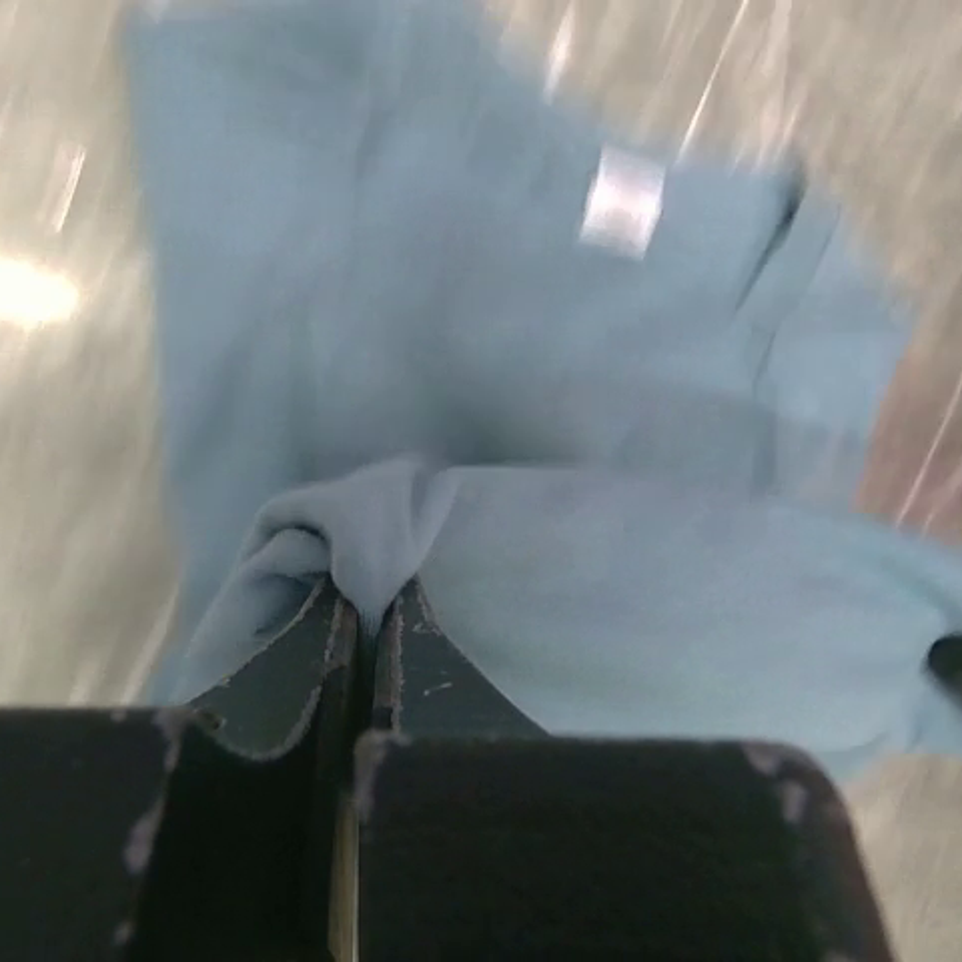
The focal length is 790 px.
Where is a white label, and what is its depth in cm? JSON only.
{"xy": [626, 195], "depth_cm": 28.3}
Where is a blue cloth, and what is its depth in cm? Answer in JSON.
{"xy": [604, 445], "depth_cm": 29.3}
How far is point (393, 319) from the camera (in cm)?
25.5
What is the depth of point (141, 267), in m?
0.222
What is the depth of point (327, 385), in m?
0.249
